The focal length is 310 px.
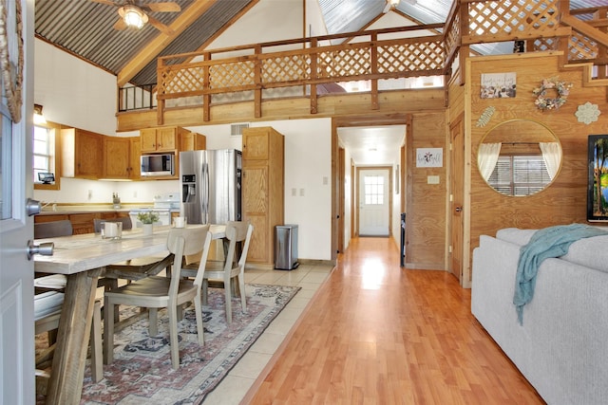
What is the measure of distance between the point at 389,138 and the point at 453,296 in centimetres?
382

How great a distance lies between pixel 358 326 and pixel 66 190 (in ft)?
16.4

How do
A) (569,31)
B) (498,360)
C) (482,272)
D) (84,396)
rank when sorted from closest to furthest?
(84,396), (498,360), (482,272), (569,31)

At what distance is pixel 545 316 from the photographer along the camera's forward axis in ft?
4.83

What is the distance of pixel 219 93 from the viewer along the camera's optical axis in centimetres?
518

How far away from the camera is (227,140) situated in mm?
5160

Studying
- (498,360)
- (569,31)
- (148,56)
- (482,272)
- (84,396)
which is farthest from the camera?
(148,56)

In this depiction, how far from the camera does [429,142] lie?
176 inches

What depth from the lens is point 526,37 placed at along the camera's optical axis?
325 cm

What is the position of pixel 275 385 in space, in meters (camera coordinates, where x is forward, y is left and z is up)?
(1.65, 0.15, -0.98)

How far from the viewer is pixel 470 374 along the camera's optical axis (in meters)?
1.76

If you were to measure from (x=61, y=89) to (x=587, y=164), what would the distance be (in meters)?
6.98

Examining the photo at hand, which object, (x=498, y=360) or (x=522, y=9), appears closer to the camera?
(x=498, y=360)

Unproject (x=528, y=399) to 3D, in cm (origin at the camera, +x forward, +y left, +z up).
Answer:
(153, -111, -98)

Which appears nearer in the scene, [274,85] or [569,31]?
[569,31]

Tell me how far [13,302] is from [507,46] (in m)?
8.65

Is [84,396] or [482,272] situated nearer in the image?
[84,396]

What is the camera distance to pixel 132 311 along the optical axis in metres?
2.75

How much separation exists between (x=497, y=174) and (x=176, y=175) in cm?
461

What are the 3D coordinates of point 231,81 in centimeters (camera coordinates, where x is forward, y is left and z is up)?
(518, 122, 204)

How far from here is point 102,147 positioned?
17.4ft

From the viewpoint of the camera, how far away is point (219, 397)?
5.03 feet

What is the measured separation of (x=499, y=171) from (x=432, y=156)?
1191 millimetres
